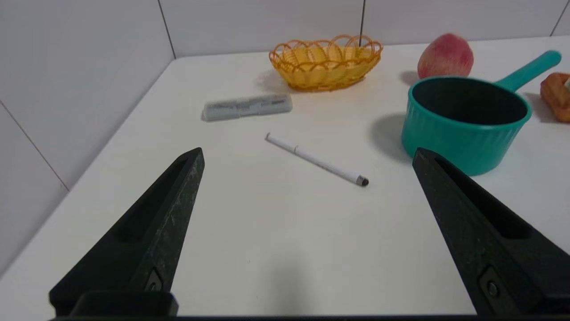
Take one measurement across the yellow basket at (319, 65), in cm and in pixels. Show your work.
True size ~ 16.5 cm
Opposite edges: (275, 68), (380, 58)
Apparent size = sqrt((380 - 275)**2 + (68 - 58)**2) = 105 px
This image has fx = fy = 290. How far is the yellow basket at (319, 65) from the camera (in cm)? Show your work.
Distance from the camera = focal length * true size / apparent size = 290 * 16.5 / 105 = 45.6 cm
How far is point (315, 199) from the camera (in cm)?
28.6
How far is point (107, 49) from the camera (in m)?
0.401
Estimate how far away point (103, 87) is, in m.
0.390
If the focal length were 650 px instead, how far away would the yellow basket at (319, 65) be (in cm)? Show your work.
Distance from the camera = focal length * true size / apparent size = 650 * 16.5 / 105 = 102.1 cm
